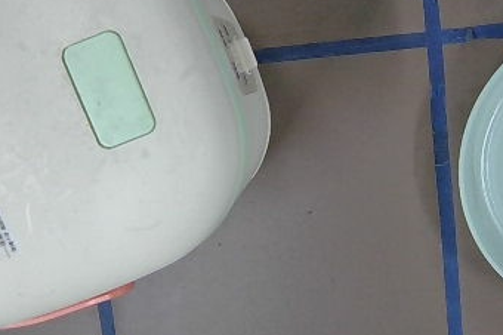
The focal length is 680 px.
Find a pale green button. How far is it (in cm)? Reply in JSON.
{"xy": [99, 65], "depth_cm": 28.0}
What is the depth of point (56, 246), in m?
0.292
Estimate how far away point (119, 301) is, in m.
0.491
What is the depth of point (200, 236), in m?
0.307
